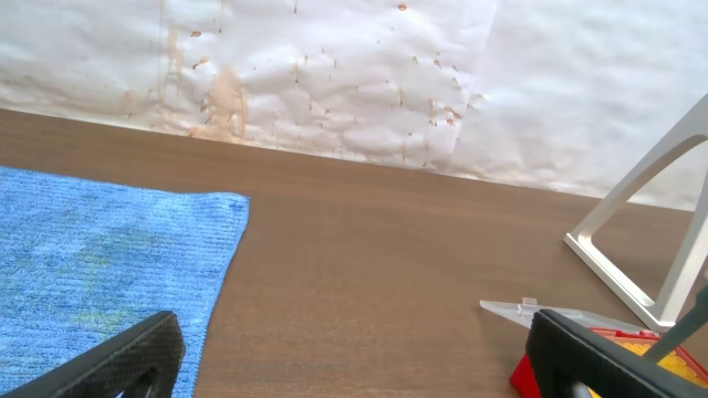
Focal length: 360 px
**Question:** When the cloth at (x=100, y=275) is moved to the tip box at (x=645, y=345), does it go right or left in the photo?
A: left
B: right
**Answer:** B

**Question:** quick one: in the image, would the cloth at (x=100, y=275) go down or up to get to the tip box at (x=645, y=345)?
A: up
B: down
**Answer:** B

